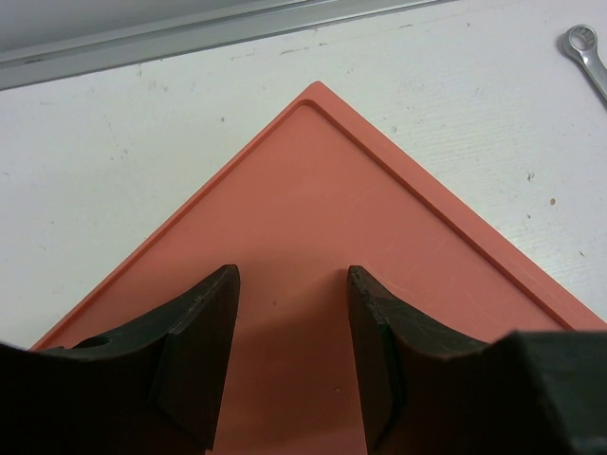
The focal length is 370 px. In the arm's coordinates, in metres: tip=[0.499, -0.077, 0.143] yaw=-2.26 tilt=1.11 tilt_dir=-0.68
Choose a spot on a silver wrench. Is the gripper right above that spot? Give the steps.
Silver wrench: pixel (580, 40)
Where the gripper would land: (292, 275)
Error right in the picture ≈ 0.240 m
Error up in the picture ≈ 0.213 m
Picture right, in the arm's axes = (cos(yaw), sin(yaw)) = (cos(-2.26), sin(-2.26)) = (-0.636, -0.772)
Picture up, in the arm's axes = (-sin(yaw), cos(yaw)) = (0.772, -0.636)
Move = error right × picture right + error up × picture up = 0.240 × (-0.636, -0.772) + 0.213 × (0.772, -0.636) = (0.012, -0.321) m
New position = tip + move = (0.499, -0.077) + (0.012, -0.321) = (0.511, -0.398) m
Length of the move = √(0.012² + (-0.321)²) = 0.321 m
Lined up (within 0.02 m)? 0.321 ≥ 0.02, so no
